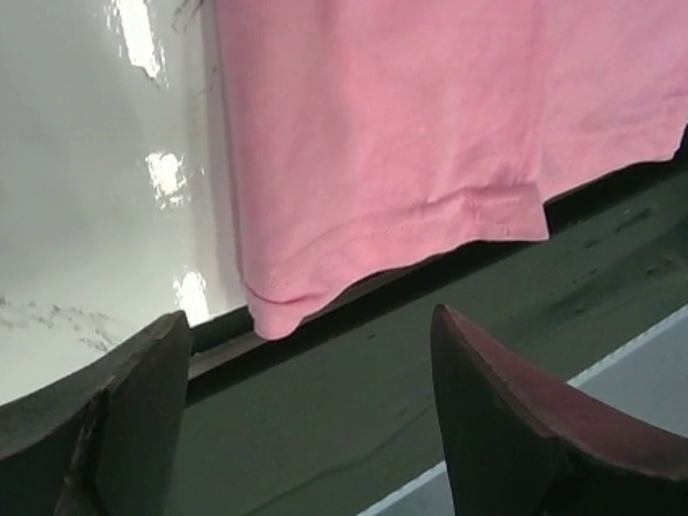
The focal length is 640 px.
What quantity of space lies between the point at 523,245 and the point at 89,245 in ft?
0.618

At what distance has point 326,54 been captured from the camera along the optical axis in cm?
17.6

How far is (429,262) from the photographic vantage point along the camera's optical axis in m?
0.257

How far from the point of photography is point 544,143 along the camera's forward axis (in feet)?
0.823

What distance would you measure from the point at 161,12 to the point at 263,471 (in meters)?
0.173

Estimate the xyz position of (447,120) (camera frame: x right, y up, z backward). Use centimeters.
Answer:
(3.5, 4.6, -21.4)

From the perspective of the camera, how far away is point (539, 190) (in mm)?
256

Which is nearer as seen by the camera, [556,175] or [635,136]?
[556,175]

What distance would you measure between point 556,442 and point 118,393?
0.062 meters

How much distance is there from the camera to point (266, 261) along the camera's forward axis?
18.9 cm

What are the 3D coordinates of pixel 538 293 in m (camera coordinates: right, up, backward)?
(0.092, -0.017, -0.305)

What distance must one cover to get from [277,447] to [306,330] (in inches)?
1.98

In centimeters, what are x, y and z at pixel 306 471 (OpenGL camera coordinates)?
(-1.5, -8.8, -26.2)

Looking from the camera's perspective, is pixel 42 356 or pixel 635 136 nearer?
pixel 42 356

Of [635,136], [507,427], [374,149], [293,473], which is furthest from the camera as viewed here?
[635,136]

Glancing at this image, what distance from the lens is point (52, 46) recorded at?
13.4 cm

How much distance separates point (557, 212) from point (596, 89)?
0.195 ft

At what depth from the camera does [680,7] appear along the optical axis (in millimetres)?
266

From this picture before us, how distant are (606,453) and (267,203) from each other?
131 millimetres

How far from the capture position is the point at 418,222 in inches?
8.65

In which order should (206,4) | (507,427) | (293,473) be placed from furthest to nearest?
(293,473) → (206,4) → (507,427)

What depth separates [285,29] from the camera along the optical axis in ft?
0.541

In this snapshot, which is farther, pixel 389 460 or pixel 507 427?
pixel 389 460
